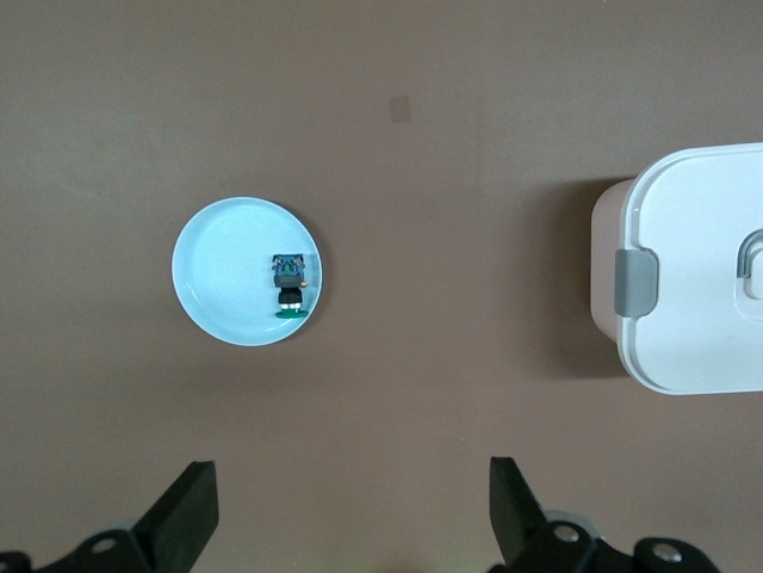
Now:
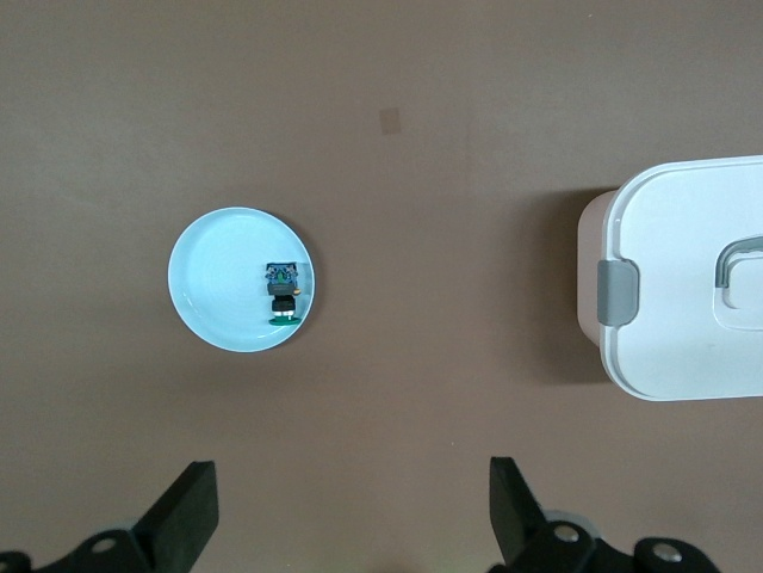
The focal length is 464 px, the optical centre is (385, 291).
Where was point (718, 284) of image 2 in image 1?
[739, 274]
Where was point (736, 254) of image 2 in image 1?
[758, 243]
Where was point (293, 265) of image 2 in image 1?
[300, 257]
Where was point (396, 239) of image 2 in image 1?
[405, 230]
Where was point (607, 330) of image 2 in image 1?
[625, 321]
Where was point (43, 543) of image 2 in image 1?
[43, 544]
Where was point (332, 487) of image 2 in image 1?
[339, 484]
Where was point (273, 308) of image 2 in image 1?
[280, 301]
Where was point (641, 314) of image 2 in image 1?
[661, 305]
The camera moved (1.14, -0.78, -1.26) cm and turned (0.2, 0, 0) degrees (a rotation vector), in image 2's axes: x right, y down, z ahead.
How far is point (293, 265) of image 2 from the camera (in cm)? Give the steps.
Match in image 1: (300, 257)
Lens distortion: small
Corrected for the turn = (300, 257) rotated by (-0.2, 0, 0) degrees = (300, 259)
Parallax in x = 300 - 293 = 7 px, too small to triangulate
Depth: about 57.8 cm
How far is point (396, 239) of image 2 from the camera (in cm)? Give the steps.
Match in image 1: (405, 230)
Lens distortion: small
Corrected for the turn = (405, 230) rotated by (-0.2, 0, 0) degrees = (405, 232)
Parallax in x = 405 - 396 = 9 px, too small to triangulate
Depth: about 58.9 cm
